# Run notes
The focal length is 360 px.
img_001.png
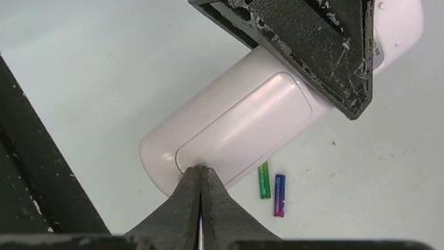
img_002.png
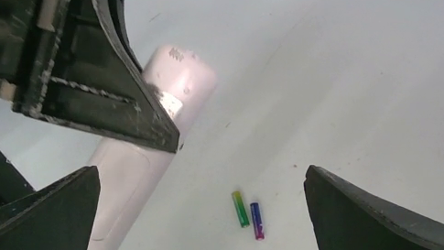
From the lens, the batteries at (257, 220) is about 41.6 cm away.
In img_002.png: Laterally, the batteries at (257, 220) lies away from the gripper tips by 6.4 cm to the right.
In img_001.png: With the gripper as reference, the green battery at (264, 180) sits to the right.
